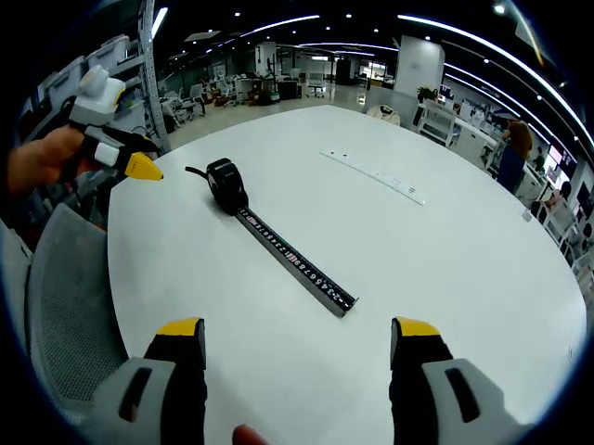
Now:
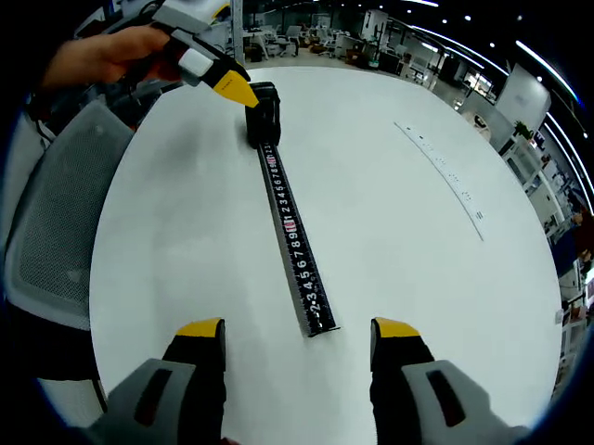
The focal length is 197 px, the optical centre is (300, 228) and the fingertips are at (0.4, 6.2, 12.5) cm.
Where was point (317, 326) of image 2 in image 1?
[345, 306]
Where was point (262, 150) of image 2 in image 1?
[240, 215]
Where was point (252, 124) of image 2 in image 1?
[222, 197]
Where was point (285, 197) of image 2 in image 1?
[277, 241]
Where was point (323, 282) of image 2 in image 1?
[332, 279]
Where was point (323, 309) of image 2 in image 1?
[342, 294]
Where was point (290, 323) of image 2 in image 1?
[325, 315]
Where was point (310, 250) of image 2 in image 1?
[313, 265]
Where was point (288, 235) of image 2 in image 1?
[294, 263]
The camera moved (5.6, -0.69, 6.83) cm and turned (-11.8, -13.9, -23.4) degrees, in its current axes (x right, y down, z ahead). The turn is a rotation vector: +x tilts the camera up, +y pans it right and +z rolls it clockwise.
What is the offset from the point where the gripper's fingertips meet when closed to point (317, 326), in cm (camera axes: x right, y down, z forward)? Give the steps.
Match in image 1: (345, 306)
Lens distortion: small
Without the rotation = (345, 306) rotated by (11.8, 13.9, 23.4) degrees = (365, 287)
Disparity in x = 365 - 317 = 48 px
Pixels from centre = 365 - 300 = 65 px
Depth = (focal length * move right - pixels from centre * move ahead) / disparity = (197 * 5.6 - 65 * 6.83) / 48 = (1103.2 - 443.95) / 48 = 659.25 / 48 = 13.7 cm
Right of the camera ~ 1.3 cm
Down from the camera ~ 7.4 cm
From the fingertips = (right, down, depth) - fingertips = (1.3, 7.4, 13.7) - (0.4, 6.2, 12.5) = (0.9, 1.2, 1.2) cm
Would closing now pinch that exact spot? maybe
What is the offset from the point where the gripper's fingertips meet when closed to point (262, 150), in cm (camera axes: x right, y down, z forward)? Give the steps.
Match in image 1: (240, 215)
Lens distortion: small
Without the rotation = (240, 215) rotated by (11.8, 13.9, 23.4) degrees = (305, 162)
Disparity in x = 305 - 262 = 43 px
Pixels from centre = 305 - 300 = 5 px
Depth = (focal length * move right - pixels from centre * move ahead) / disparity = (197 * 5.6 - 5 * 6.83) / 43 = (1103.2 - 34.15) / 43 = 1069.05 / 43 = 24.9 cm
Right of the camera ~ -5.1 cm
Down from the camera ~ -10.6 cm
From the fingertips = (right, down, depth) - fingertips = (-5.1, -10.6, 24.9) - (0.4, 6.2, 12.5) = (-5.5, -16.8, 12.4) cm
Would closing now pinch that exact spot? no
